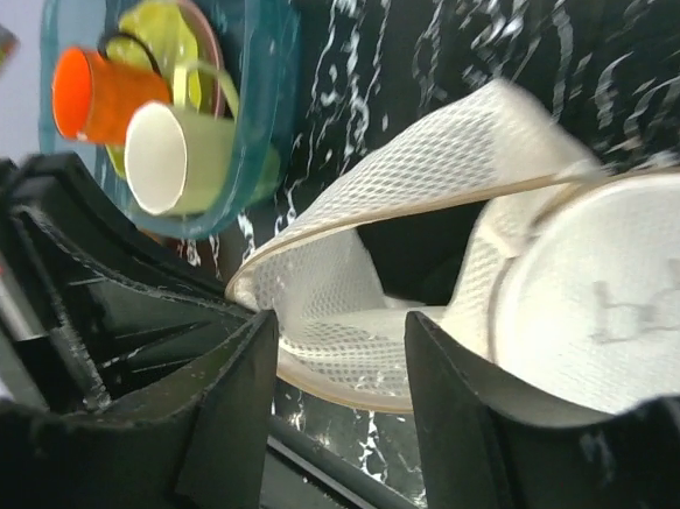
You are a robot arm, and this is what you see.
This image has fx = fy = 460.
(1) Which is more close to camera, the spot at pixel (201,90) or the spot at pixel (448,37)?
Solution: the spot at pixel (448,37)
(2) how far the spot at pixel (448,37) from the spot at pixel (631,202)
Solution: about 17.5 cm
(3) Can you tell how far the spot at pixel (229,125) is from the camera?
Solution: about 36.9 cm
(4) If you measured from the camera, how much farther would the spot at pixel (216,153) be than the spot at pixel (231,418)?
Solution: about 25.8 cm
(5) Kindly provide the distance between the spot at pixel (453,197) and the spot at pixel (231,418).
Solution: about 13.7 cm
(6) what depth is the spot at pixel (453,197) at
Solution: about 19.2 cm
(7) please estimate depth for the spot at pixel (631,202)
Solution: about 22.4 cm
(8) How far from the spot at pixel (229,125) is the spot at pixel (201,90)?
Solution: about 9.2 cm
